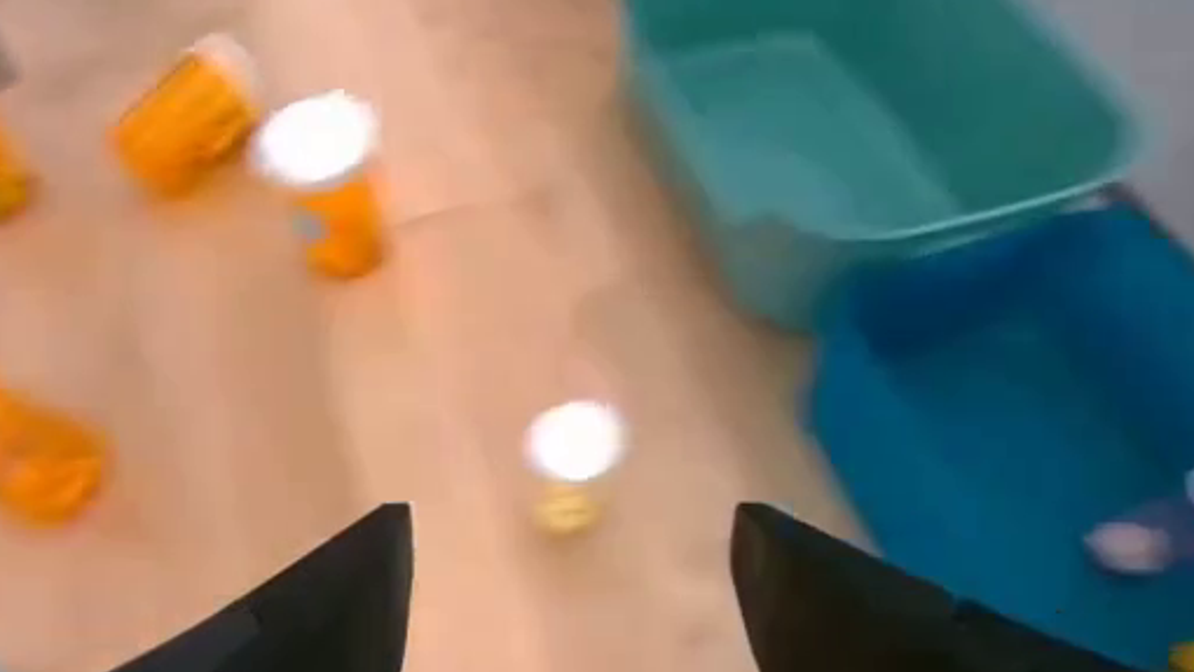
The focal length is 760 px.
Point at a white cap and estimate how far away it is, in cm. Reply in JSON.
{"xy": [574, 436], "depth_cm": 23.3}
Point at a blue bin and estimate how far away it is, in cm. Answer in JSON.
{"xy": [1026, 394], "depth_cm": 30.4}
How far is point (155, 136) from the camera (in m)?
0.344
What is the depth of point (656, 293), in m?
0.333
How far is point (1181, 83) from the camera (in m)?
0.399
